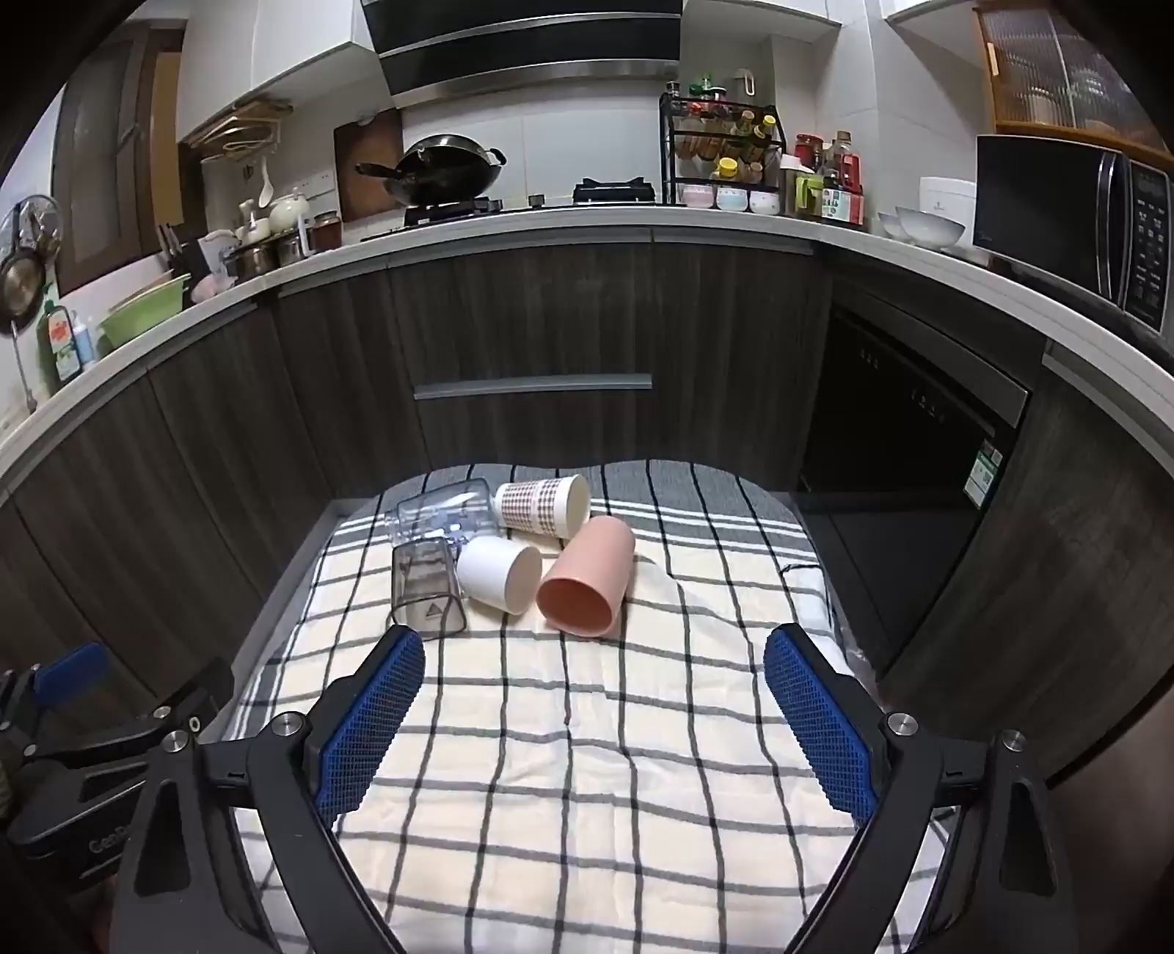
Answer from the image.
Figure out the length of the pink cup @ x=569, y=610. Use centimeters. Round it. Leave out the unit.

12

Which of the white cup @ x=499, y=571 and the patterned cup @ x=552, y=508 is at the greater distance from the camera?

patterned cup

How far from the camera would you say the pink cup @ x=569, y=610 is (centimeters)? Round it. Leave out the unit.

41

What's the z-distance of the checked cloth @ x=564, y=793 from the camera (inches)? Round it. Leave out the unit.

11

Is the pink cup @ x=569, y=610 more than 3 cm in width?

yes

